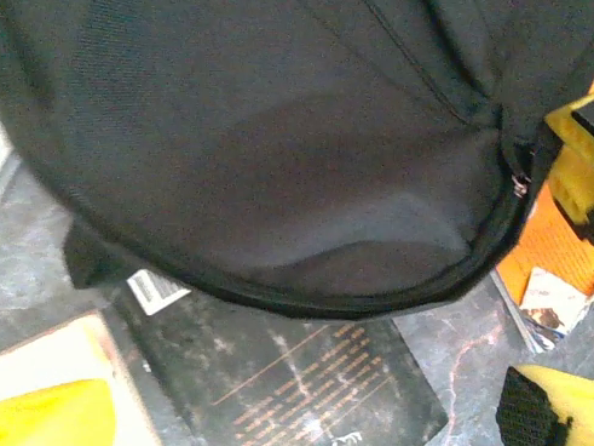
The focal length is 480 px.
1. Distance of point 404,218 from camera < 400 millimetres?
Yes.
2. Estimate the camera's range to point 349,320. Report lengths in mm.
Close to 211 millimetres.
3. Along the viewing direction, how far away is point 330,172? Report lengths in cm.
Roughly 23.1 centimetres from the viewpoint.
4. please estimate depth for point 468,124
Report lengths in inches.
Its depth is about 11.1 inches.
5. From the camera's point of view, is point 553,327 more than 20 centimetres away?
Yes.
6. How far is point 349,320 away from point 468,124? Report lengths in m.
About 0.148 metres, straight-line.
